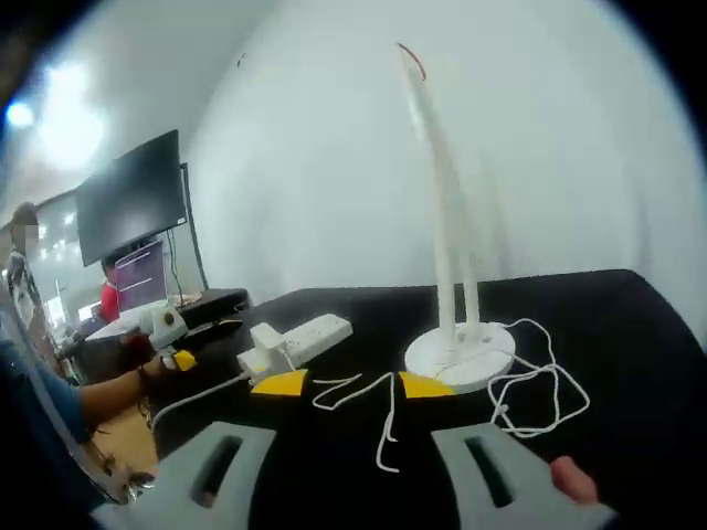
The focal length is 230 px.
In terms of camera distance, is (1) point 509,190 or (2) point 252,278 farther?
(2) point 252,278

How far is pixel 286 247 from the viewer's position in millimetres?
1046

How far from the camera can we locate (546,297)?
1.062ft

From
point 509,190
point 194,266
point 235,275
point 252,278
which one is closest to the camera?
point 509,190

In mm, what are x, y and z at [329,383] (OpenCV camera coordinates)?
(-33, 155, 283)

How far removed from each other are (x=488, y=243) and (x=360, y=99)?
22.04 inches

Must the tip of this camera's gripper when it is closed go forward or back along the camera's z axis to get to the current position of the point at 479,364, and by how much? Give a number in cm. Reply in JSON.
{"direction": "forward", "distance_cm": 9.0}

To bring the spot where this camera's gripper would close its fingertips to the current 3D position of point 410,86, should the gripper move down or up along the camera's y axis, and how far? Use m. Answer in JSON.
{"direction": "up", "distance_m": 0.281}

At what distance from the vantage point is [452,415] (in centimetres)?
6.6

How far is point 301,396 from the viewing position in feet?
0.27

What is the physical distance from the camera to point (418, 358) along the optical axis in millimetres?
275

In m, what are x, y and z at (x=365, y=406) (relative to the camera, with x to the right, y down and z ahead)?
(0.012, 0.153, 0.224)

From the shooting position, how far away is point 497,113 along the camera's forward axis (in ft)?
1.21

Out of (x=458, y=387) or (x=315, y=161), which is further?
(x=315, y=161)

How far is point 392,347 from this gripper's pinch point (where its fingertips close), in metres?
0.23

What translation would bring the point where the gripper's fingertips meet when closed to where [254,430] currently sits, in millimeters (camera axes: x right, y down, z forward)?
(-42, -6, -74)

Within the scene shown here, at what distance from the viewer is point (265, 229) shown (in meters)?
1.14

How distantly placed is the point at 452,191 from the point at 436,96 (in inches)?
15.83

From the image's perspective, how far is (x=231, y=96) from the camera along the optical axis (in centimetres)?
113.7

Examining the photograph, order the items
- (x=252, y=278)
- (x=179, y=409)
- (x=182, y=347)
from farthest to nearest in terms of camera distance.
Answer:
(x=252, y=278), (x=182, y=347), (x=179, y=409)

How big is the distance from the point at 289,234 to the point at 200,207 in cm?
169.3

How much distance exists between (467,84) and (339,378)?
66.3cm

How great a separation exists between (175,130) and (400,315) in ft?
3.10

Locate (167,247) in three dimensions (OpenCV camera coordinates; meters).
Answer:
(-2.187, -0.230, 2.092)

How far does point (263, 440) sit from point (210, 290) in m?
2.41

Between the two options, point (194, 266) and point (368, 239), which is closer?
point (368, 239)

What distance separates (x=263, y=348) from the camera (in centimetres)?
29.0
